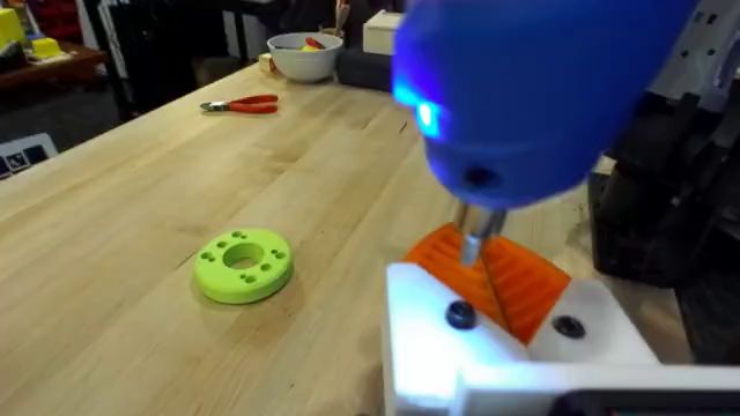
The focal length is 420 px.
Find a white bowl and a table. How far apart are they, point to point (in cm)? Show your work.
White bowl: at (305, 53), depth: about 79.7 cm
Table: at (174, 173), depth: about 55.4 cm
Offset in the image plane: about 28.6 cm
Depth offset = 79.7 - 55.4 = 24.3 cm
Straight-line distance = sqrt(offset in the image plane^2 + depth offset^2) = sqrt(28.6^2 + 24.3^2) = 37.5 cm
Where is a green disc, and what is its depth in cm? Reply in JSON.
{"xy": [243, 266], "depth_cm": 40.8}
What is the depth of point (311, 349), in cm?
33.5
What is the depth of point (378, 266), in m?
0.42
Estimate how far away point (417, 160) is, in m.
0.60
